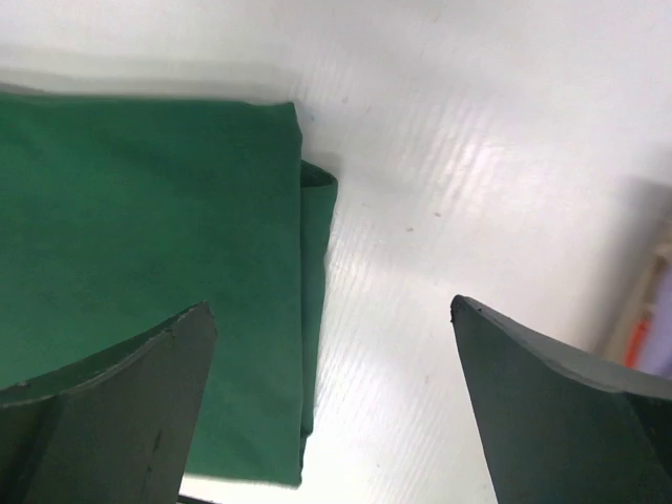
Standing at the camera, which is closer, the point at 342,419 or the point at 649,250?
the point at 649,250

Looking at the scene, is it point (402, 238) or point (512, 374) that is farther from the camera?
point (402, 238)

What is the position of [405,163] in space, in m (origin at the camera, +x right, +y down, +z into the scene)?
(0.039, -0.049, 0.226)

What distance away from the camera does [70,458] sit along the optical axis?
0.225 feet

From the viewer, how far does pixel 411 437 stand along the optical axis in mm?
295

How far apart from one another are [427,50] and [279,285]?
146 mm

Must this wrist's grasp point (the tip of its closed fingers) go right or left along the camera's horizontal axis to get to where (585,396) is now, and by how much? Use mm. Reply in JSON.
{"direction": "right", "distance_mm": 45}

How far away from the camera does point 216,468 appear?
0.268 m

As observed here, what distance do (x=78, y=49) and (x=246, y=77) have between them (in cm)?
8.5

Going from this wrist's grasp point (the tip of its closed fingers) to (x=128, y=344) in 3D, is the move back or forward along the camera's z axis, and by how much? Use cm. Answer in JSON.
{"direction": "back", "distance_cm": 4.8}

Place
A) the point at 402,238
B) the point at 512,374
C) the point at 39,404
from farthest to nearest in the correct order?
the point at 402,238
the point at 512,374
the point at 39,404

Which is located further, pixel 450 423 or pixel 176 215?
pixel 450 423

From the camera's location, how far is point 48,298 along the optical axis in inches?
9.52

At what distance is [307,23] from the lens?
20.2cm

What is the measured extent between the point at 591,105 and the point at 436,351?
0.167 m

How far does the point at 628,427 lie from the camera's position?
0.197 feet

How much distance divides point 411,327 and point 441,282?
3.5 cm

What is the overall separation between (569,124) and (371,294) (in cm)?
14.5

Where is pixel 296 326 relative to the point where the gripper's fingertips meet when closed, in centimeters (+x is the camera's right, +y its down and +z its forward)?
(-2.1, 2.6, 9.3)

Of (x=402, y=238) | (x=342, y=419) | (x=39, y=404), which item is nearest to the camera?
(x=39, y=404)

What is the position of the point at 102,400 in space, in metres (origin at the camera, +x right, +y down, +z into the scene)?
(-0.044, 0.028, 0.078)

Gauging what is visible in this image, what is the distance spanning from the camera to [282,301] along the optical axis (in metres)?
0.237

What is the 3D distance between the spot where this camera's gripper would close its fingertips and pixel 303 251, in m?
0.084

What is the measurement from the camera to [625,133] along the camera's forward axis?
0.219 metres

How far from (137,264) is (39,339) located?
0.086 meters

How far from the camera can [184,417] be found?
0.387ft

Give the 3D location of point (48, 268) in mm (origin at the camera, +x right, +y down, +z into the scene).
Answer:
(-165, 9, 235)
